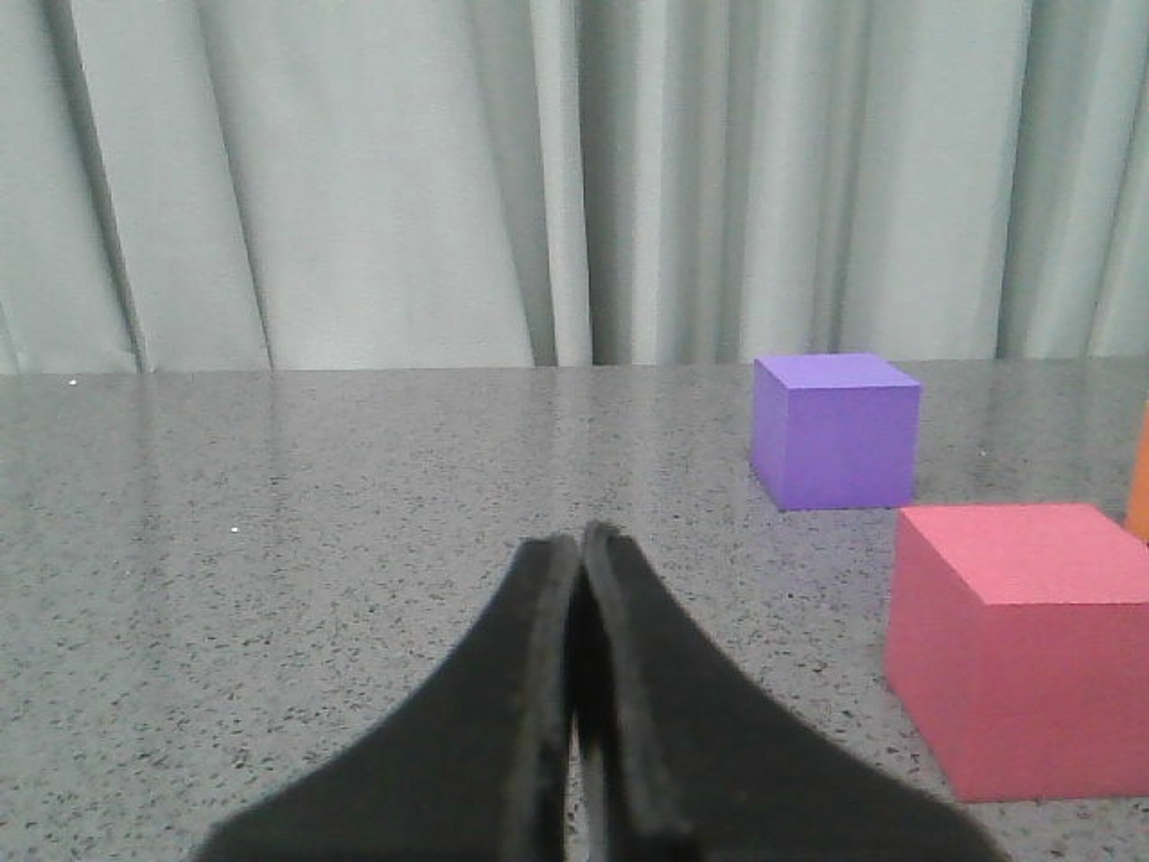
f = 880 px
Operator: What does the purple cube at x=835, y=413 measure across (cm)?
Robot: 8.0
